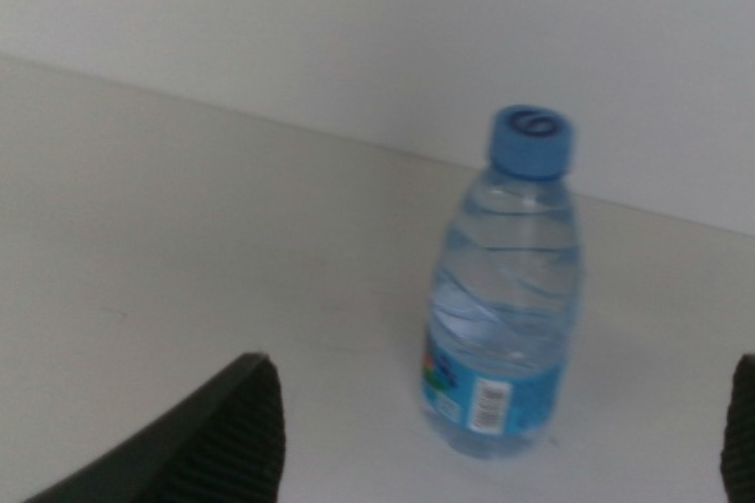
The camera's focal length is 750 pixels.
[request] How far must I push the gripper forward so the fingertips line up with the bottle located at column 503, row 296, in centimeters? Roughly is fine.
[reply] Something like 16 cm.
